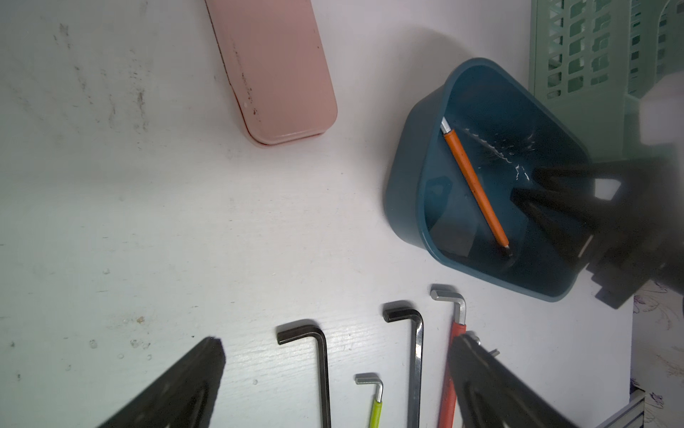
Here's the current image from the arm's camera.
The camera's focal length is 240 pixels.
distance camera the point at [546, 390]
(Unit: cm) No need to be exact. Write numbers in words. Thirty-seven centimetres
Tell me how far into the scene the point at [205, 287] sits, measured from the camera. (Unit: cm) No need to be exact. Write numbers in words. Eighteen centimetres
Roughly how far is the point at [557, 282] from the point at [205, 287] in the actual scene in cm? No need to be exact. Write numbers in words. Thirty-five centimetres
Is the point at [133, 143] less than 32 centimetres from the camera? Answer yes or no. Yes
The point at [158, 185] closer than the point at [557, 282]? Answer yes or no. Yes
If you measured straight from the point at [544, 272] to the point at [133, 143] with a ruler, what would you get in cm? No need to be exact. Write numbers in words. Forty-one centimetres
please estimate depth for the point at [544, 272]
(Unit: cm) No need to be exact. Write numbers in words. Twenty-eight centimetres
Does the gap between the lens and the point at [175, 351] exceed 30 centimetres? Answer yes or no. No
